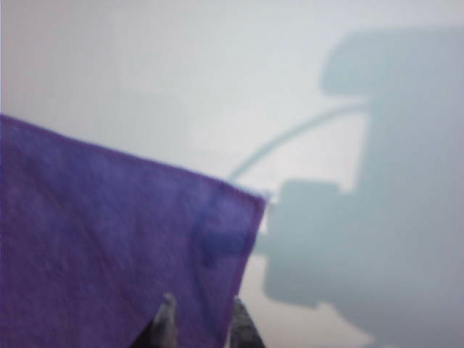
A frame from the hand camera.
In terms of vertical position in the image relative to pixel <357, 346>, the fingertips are further up.
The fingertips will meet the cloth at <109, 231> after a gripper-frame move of 6.7 centimetres to the left, 4.8 centimetres down and 8.3 centimetres forward.
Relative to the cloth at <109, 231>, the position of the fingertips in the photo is lower.
